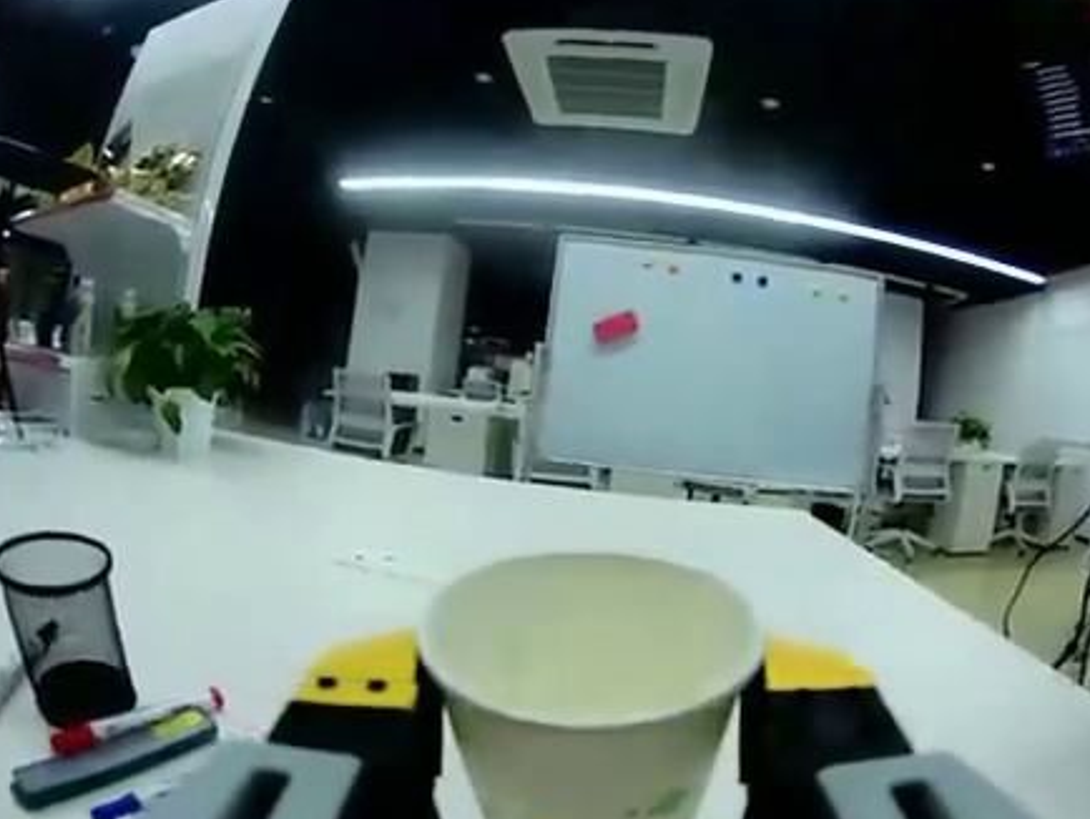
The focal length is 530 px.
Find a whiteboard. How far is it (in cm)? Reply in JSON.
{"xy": [742, 378], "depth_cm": 129.1}
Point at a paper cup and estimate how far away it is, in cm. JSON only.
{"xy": [581, 692], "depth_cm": 11.3}
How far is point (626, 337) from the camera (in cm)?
132.4
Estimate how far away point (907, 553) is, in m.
3.033
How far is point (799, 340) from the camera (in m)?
1.278
